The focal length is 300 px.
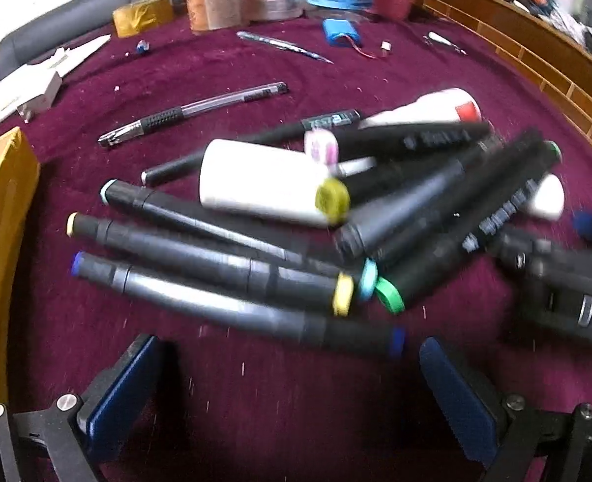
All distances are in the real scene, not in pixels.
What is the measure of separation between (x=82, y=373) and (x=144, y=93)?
22.8cm

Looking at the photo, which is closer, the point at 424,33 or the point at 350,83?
the point at 350,83

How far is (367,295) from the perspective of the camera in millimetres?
112

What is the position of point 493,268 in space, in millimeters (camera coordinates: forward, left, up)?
(131, -102, -13)

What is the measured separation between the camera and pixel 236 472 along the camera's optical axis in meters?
0.08

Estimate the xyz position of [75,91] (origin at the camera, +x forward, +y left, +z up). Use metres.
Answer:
(0.243, 0.247, 0.171)

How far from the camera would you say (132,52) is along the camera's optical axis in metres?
0.29

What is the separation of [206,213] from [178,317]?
46mm

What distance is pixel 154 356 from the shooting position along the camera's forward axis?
9.6 cm

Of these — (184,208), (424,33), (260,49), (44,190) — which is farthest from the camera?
(424,33)

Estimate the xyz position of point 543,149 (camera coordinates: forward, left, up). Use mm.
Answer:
(131, -148, 56)

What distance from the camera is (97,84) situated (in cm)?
24.5

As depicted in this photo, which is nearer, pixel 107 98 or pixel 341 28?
pixel 107 98

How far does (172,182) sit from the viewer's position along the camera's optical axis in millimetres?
158

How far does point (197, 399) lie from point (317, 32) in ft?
1.23

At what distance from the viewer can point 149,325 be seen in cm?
11.3

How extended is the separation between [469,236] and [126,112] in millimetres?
251

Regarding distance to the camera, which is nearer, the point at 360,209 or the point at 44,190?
the point at 360,209

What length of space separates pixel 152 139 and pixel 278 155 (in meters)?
0.11

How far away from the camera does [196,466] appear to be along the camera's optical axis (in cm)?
8.2

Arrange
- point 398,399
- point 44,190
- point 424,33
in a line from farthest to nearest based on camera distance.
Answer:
point 424,33
point 44,190
point 398,399

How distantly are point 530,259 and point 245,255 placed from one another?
4.57 inches

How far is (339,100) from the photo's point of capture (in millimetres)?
208
